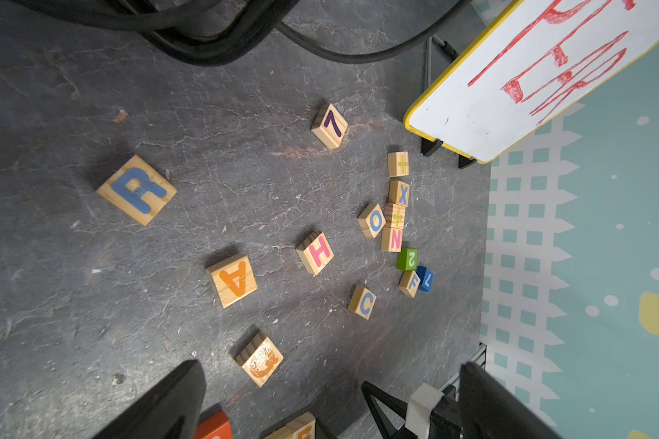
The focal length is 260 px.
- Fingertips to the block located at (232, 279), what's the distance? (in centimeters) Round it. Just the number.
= 13
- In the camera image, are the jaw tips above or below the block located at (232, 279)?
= below
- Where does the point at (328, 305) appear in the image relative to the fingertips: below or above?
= above
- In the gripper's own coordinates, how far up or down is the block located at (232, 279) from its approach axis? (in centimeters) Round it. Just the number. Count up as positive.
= -4
